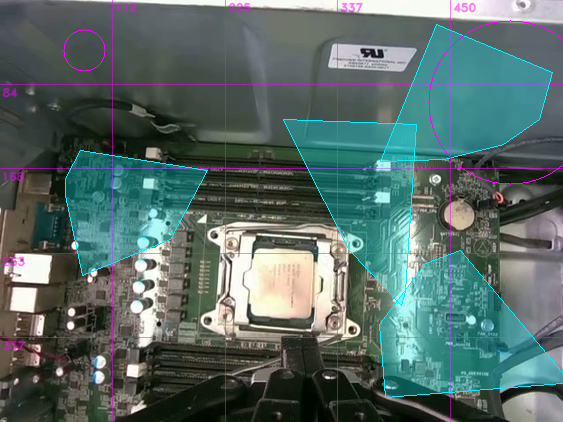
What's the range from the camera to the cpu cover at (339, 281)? I'd say 22.2 cm.
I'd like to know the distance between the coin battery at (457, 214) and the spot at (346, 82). I get 13.0 cm.
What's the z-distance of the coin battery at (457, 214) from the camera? Estimated at 22.7 cm.
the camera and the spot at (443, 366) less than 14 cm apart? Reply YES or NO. NO
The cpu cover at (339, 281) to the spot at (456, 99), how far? My estimate is 12.3 cm.
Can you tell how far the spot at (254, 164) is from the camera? Estimated at 23.5 cm.
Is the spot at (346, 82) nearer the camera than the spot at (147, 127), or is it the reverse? The spot at (346, 82) is nearer.
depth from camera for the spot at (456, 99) Estimated at 15.8 cm.
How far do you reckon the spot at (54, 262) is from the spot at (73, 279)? Roughly 2.4 cm in a straight line.
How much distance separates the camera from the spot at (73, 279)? It's 22.7 cm away.
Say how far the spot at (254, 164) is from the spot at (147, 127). Estimated: 7.2 cm.
